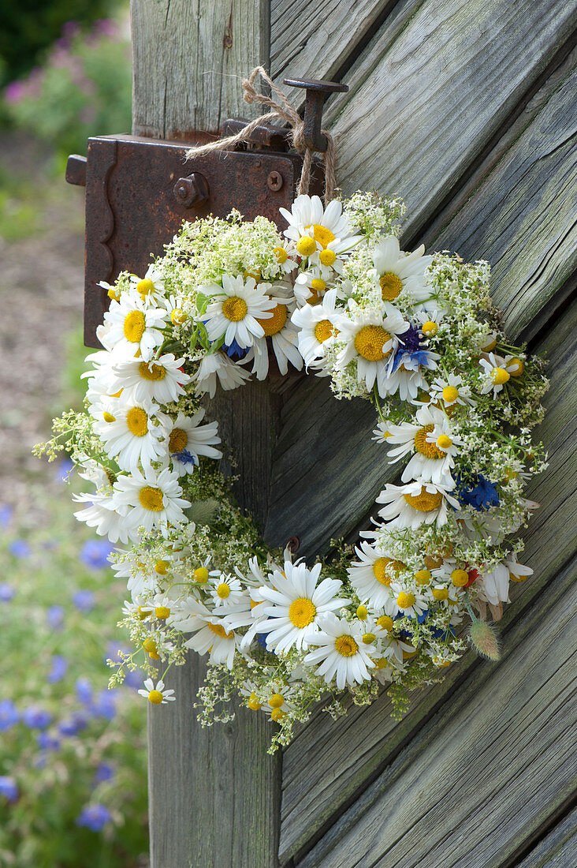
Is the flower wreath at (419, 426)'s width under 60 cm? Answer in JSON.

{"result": true}

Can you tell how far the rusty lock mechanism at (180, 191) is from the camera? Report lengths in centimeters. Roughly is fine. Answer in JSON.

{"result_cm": 67}

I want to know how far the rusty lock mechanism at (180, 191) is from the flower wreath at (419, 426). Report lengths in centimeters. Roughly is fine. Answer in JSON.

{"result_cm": 20}

